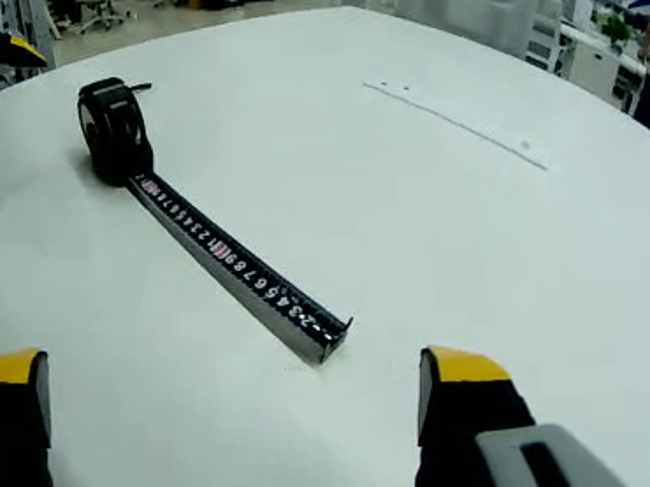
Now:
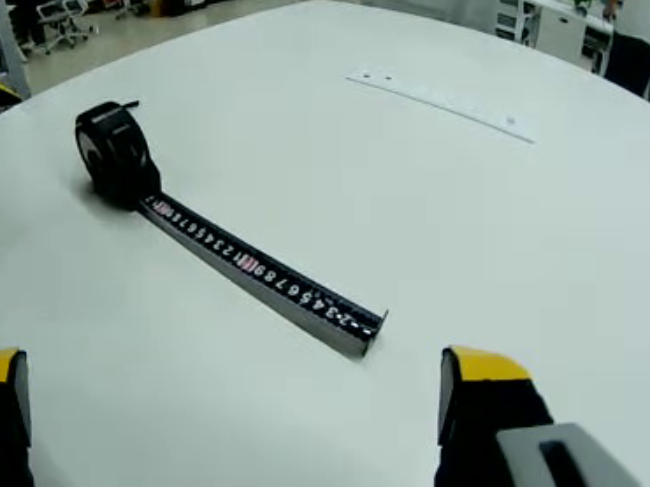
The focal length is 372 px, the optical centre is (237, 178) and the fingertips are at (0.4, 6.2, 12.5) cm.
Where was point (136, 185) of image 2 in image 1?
[128, 162]
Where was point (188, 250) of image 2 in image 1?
[167, 230]
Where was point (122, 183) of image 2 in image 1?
[115, 158]
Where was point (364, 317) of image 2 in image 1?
[327, 322]
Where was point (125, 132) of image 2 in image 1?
[122, 108]
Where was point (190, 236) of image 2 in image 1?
[171, 217]
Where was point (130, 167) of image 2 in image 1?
[125, 144]
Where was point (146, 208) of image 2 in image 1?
[135, 185]
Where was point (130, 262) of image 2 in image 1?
[112, 236]
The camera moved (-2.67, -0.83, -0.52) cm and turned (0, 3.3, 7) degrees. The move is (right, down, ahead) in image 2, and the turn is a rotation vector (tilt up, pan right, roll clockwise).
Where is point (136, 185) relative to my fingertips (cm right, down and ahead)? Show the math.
Same point in image 1: (128, 162)
Lens distortion: small
Without the rotation = (128, 162) rotated by (0, -3.3, -7) degrees = (103, 177)
Disparity in x = 103 - 136 = -33 px
Pixels from centre = 103 - 237 = -134 px
Depth = (focal length * move right - pixels from centre * move ahead) / disparity = (372 * (-2.67) - (-134) * (-0.52)) / (-33) = (-993.24 - 69.68) / (-33) = -1062.92 / (-33) = 32.2 cm
Right of the camera ~ -9.0 cm
Down from the camera ~ 0.6 cm
Offset = (right, down, depth) - fingertips = (-9.0, 0.6, 32.2) - (0.4, 6.2, 12.5) = (-9.4, -5.6, 19.7) cm
Between the fingers? no
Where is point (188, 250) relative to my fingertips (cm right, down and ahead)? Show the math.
Same point in image 1: (167, 230)
Lens distortion: small
Without the rotation = (167, 230) rotated by (0, -3.3, -7) degrees = (152, 240)
Disparity in x = 152 - 188 = -36 px
Pixels from centre = 152 - 237 = -85 px
Depth = (focal length * move right - pixels from centre * move ahead) / disparity = (372 * (-2.67) - (-85) * (-0.52)) / (-36) = (-993.24 - 44.2) / (-36) = -1037.44 / (-36) = 28.8 cm
Right of the camera = (x - centre x) * depth / focal length = (188 - 237) * 28.8 / 372 = -3.8 cm
Down from the camera = (y - centre y) * depth / focal length = (250 - 178) * 28.8 / 372 = 5.6 cm
Offset = (right, down, depth) - fingertips = (-3.8, 5.6, 28.8) - (0.4, 6.2, 12.5) = (-4.2, -0.6, 16.3) cm
Between the fingers? no
